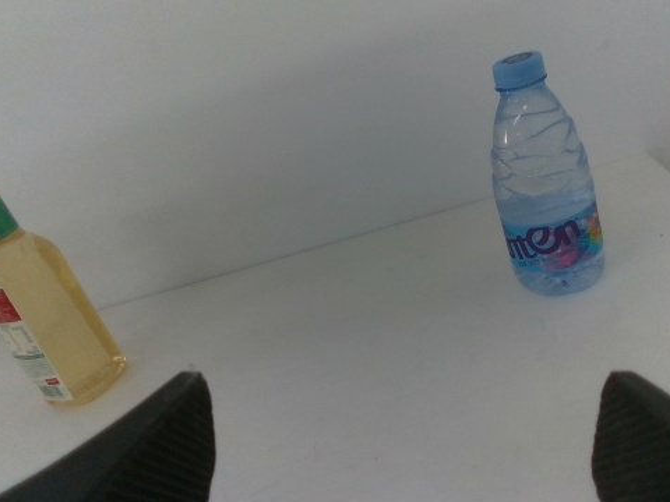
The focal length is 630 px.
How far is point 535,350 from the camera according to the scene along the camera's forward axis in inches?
15.40

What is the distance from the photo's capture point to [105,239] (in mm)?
686

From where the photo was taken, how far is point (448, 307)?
1.545 feet

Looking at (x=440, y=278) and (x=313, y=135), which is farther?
(x=313, y=135)

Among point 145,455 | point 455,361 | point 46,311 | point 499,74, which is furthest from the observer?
point 46,311

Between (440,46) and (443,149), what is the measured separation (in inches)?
3.81

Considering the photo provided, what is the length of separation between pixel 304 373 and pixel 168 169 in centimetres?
28.6

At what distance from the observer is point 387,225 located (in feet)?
2.125

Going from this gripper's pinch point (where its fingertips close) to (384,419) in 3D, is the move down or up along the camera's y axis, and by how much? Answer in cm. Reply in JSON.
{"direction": "down", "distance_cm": 7.1}

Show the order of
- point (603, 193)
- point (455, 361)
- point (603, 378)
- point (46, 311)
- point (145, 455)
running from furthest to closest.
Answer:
point (603, 193)
point (46, 311)
point (455, 361)
point (603, 378)
point (145, 455)

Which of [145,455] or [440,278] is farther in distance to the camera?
[440,278]

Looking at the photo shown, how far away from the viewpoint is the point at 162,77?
0.593 metres

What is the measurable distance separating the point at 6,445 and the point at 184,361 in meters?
0.147

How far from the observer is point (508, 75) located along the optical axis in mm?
370

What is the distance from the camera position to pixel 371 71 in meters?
0.572

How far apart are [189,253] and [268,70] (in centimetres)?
21.9

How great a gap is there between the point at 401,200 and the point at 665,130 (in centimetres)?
25.4

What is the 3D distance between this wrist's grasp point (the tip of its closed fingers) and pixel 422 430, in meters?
0.259

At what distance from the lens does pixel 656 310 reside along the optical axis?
0.385 meters

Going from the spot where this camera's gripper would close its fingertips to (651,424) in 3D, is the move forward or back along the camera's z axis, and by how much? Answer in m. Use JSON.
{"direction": "back", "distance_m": 0.024}

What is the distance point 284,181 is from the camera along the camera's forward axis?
0.634 meters

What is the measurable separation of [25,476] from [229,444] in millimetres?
167

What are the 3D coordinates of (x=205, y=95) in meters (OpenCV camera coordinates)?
(-0.120, -0.145, 0.598)

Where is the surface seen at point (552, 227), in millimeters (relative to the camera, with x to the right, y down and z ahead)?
(141, -15, 404)

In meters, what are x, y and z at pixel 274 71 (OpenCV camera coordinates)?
(-0.055, -0.164, 0.581)

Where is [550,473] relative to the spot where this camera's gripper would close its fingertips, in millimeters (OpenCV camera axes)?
(92, 77, 187)

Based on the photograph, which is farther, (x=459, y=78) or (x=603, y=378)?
(x=459, y=78)
